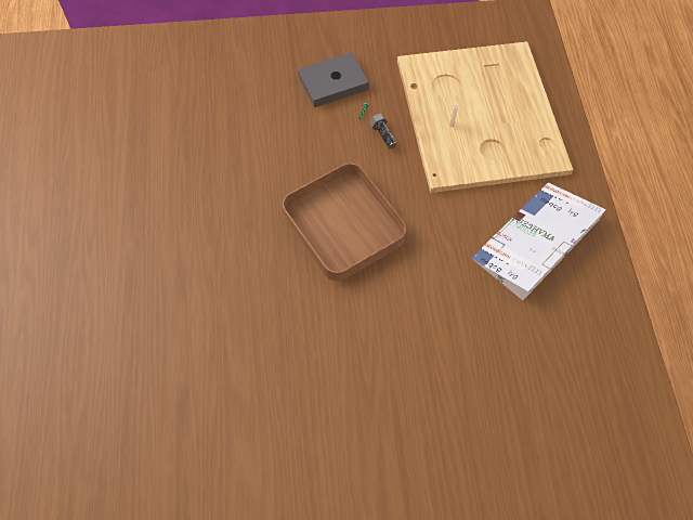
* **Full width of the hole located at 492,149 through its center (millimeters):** 31
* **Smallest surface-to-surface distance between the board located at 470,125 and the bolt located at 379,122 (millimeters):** 28
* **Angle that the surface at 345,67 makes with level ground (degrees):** 1
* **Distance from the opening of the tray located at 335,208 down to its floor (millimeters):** 20
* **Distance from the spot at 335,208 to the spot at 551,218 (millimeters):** 251
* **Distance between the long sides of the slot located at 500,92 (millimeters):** 20
